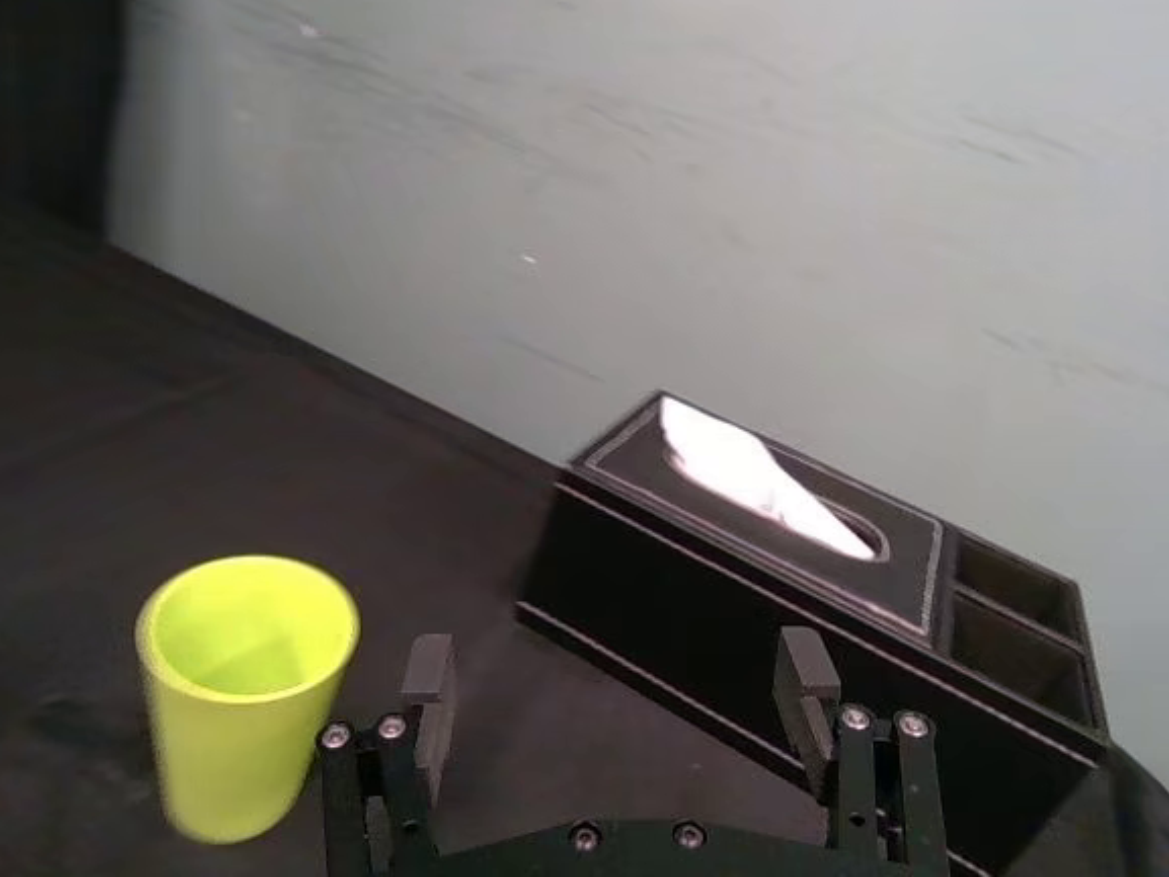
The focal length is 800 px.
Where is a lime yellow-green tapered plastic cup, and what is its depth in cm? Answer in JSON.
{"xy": [248, 639], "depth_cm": 28.5}
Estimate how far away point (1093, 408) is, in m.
0.621
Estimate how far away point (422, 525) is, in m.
0.453
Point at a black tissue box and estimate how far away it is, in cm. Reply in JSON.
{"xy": [671, 584], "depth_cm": 35.6}
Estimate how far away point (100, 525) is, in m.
0.384
